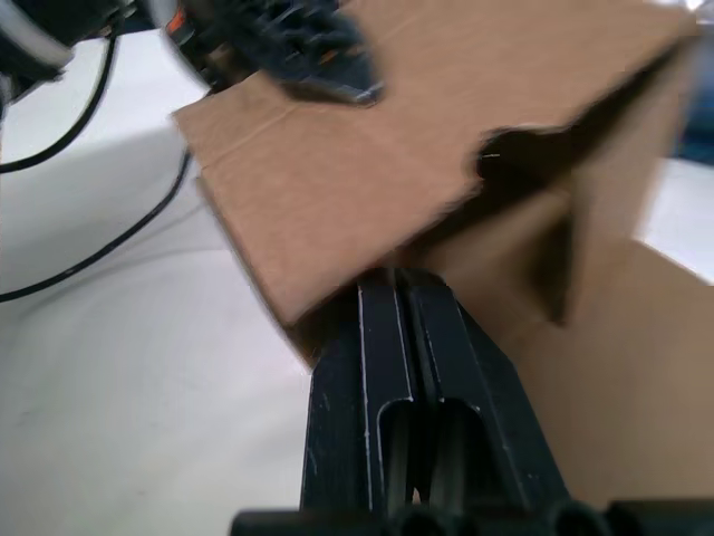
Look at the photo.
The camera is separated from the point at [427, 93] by 11.0 cm.
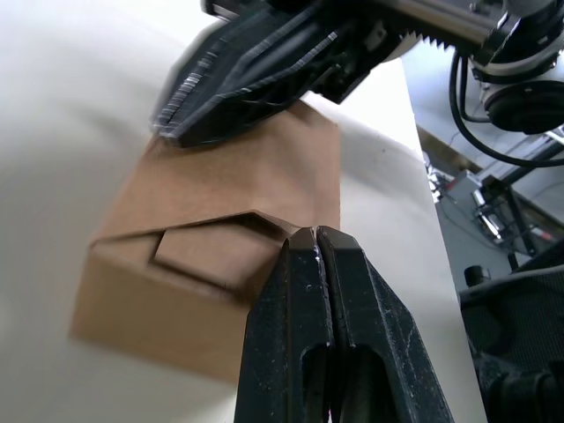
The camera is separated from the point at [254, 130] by 12.0 cm.
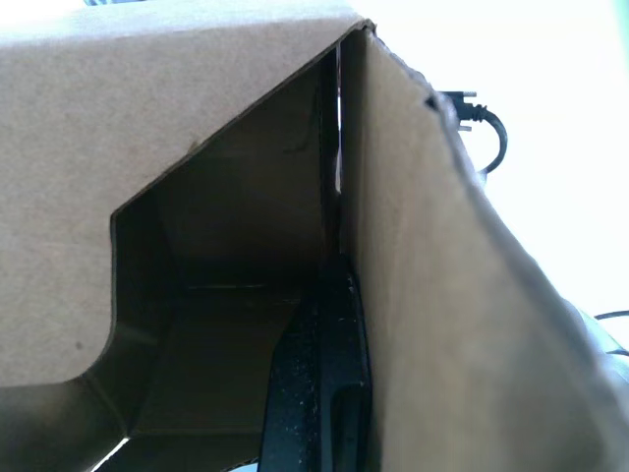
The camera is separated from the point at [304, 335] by 6.6 cm.
